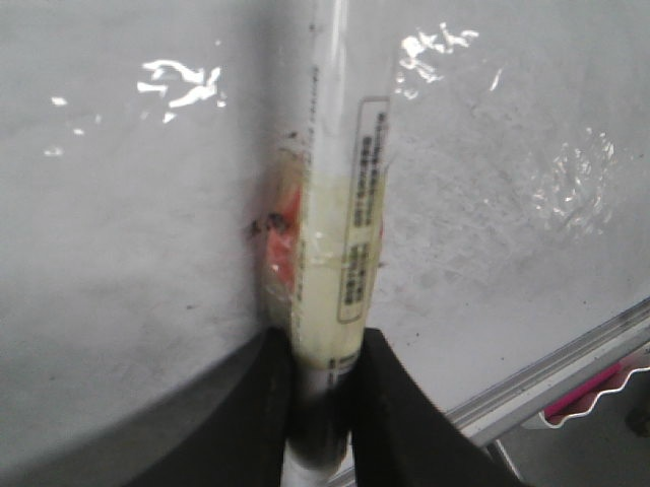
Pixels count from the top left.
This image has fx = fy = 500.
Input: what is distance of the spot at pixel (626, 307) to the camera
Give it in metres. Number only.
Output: 0.211
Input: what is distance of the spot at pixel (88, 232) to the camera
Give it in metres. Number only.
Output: 0.091
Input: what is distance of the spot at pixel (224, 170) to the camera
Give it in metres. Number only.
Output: 0.101
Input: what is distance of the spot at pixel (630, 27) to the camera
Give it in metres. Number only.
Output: 0.157
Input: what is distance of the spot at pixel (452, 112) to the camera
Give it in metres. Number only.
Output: 0.128
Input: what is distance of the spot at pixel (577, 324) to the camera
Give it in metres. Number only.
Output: 0.193
